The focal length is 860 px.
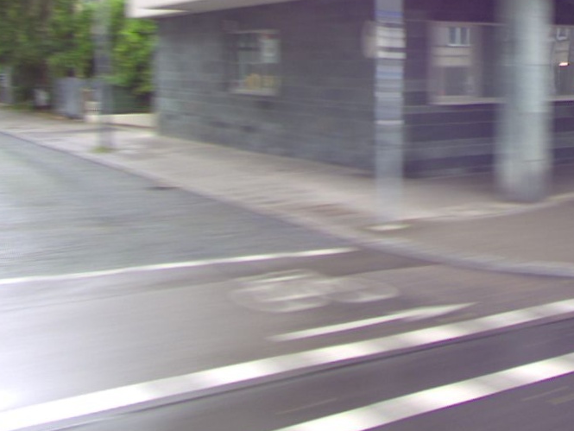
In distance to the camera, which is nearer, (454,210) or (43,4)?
(454,210)

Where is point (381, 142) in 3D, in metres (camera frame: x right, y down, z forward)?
(1.51, -1.10, 13.80)

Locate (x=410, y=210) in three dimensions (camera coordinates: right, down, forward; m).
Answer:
(1.50, -0.05, 10.47)

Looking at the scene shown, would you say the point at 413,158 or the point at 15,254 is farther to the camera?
the point at 413,158

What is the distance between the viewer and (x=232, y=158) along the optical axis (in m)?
16.9

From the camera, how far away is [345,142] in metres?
14.9

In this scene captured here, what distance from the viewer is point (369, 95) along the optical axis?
14039 millimetres

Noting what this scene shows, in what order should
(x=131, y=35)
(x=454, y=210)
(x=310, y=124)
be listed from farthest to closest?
1. (x=131, y=35)
2. (x=310, y=124)
3. (x=454, y=210)

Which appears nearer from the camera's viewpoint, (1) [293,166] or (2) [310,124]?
(1) [293,166]

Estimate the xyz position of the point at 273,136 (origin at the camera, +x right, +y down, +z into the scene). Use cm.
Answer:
(-24, -154, 1769)

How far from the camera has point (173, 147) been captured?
780 inches

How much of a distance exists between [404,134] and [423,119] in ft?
1.28

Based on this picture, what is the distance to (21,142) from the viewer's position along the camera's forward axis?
23.8 m

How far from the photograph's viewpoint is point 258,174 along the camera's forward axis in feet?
47.1

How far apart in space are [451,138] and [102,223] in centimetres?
573

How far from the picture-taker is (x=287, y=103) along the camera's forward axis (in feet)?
55.5

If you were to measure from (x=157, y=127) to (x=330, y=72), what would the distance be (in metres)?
10.2

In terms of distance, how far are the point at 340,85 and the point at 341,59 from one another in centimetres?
45

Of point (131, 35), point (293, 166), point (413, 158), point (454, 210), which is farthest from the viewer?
point (131, 35)

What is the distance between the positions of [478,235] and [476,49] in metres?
5.67

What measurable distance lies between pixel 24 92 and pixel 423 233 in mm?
40181

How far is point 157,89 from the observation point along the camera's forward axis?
78.9 ft

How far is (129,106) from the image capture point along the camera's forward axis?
1264 inches
